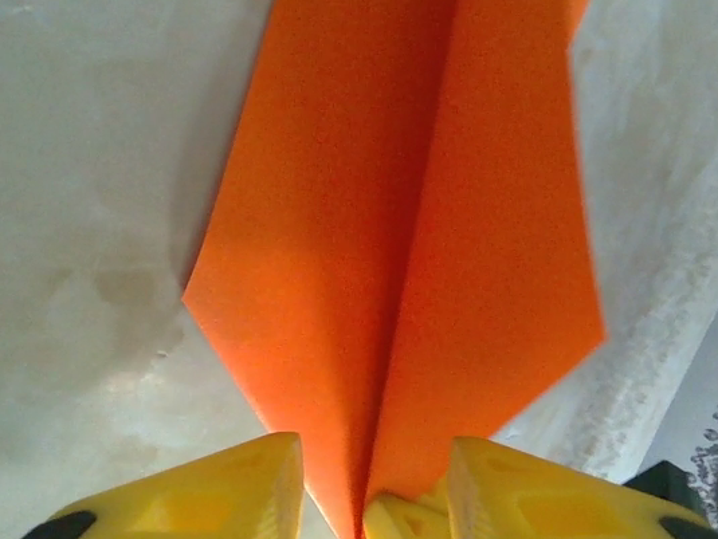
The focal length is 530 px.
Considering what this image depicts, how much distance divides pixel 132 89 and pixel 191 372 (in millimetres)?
55

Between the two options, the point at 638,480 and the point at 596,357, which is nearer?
the point at 638,480

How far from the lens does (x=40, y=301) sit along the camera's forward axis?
82 mm

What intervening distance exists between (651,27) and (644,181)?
8.0cm

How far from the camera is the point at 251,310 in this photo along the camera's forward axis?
109mm

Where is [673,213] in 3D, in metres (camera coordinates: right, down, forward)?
(0.184, -0.033, 0.303)

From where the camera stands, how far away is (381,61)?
104 mm

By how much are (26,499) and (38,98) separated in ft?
0.22

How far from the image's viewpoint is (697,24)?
0.22 metres

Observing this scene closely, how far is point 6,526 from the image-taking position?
92 millimetres

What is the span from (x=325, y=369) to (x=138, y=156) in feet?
0.22

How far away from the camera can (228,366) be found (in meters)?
0.11

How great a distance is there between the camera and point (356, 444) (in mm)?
146

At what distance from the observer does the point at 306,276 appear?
0.11 metres

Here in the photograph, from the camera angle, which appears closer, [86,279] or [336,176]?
[86,279]

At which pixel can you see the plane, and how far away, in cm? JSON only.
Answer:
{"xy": [408, 209], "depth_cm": 12.2}

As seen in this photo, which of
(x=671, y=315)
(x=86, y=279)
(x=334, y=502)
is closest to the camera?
(x=86, y=279)

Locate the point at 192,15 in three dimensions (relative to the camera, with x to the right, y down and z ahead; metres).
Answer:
(-0.026, -0.039, 0.081)
